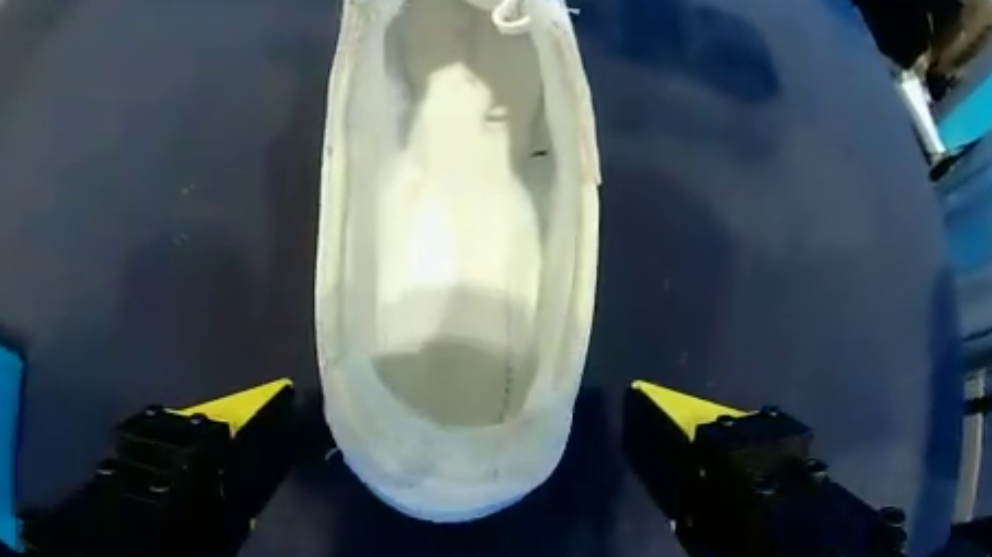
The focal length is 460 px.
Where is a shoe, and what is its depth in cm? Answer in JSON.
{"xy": [459, 182], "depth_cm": 20.2}
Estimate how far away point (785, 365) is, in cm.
18.8
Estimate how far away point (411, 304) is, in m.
0.185
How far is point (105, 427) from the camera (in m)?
0.158
